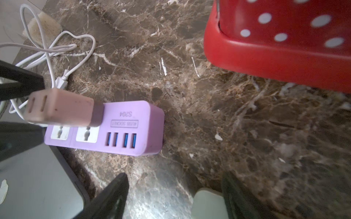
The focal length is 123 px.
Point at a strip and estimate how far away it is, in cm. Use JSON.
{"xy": [106, 128], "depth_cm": 12.8}
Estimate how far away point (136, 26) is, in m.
0.196
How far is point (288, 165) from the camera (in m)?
0.096
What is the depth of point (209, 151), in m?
0.118
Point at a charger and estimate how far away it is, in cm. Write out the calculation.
Position in the image: (60, 109)
Opposite edges: (62, 125), (65, 90)
Size in pixels = √((65 − 62)² + (125 − 90)²) = 35 px
Physical size ≈ 2.8 cm
Depth = focal length × physical size ÷ size in pixels = 123 × 2.8 ÷ 35 = 9.8 cm
